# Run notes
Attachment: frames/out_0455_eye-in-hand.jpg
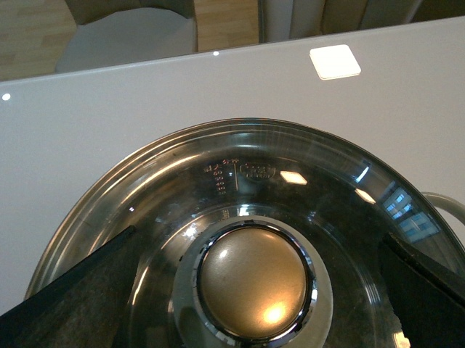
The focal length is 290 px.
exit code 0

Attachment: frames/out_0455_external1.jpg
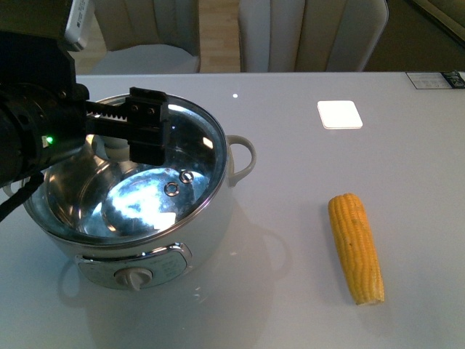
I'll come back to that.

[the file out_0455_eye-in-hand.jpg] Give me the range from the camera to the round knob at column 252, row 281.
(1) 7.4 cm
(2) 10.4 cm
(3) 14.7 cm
(2) 10.4 cm
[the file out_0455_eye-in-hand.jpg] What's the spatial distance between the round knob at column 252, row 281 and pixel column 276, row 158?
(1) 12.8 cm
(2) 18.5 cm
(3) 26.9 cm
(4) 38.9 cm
(1) 12.8 cm
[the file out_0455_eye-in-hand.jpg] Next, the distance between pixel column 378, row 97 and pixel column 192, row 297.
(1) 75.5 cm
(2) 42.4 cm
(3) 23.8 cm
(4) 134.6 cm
(2) 42.4 cm
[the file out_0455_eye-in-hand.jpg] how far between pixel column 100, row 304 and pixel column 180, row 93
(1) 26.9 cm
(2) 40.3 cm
(2) 40.3 cm
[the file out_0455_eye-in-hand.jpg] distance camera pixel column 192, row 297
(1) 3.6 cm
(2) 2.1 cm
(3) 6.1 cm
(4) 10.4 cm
(4) 10.4 cm
